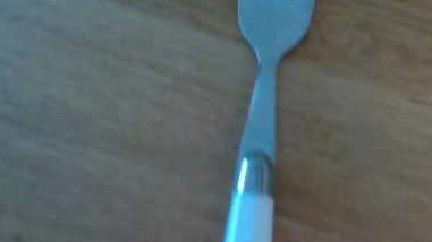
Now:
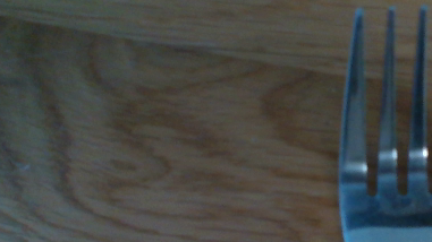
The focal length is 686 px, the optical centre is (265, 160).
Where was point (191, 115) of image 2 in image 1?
out of view
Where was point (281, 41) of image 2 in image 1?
out of view
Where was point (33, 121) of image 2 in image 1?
out of view
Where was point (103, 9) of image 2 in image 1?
out of view
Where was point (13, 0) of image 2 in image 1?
out of view
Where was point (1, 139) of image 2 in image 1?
out of view
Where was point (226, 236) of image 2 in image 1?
out of view
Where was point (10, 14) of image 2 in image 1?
out of view
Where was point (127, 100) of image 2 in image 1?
out of view
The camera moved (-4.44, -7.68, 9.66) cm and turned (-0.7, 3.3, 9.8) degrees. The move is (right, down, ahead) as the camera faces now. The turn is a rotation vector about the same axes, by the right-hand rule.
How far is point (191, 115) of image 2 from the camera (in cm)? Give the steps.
Match in image 1: out of view, so can't triangulate
Estimated depth: about 16.8 cm
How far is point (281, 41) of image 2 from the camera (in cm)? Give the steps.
Match in image 1: out of view, so can't triangulate
Estimated depth: about 16.9 cm
